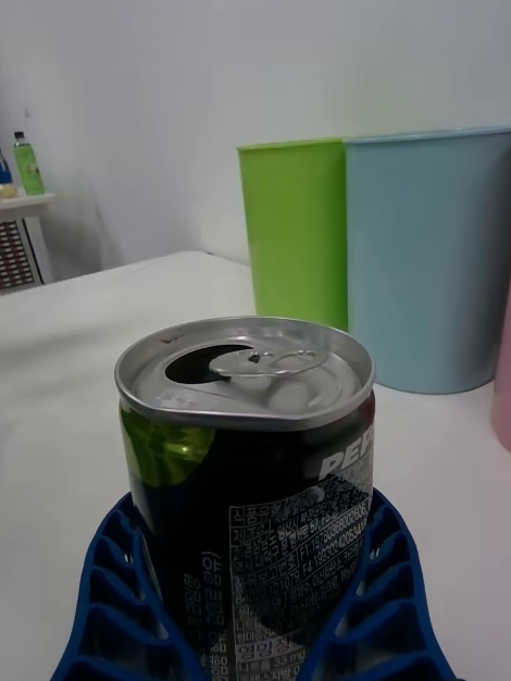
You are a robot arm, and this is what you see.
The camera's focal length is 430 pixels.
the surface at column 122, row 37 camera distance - 100.0 centimeters.
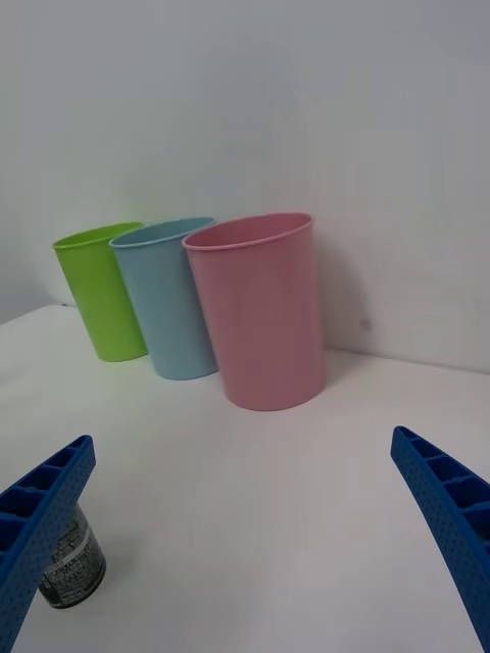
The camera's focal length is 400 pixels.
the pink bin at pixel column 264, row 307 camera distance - 46.0 centimeters.
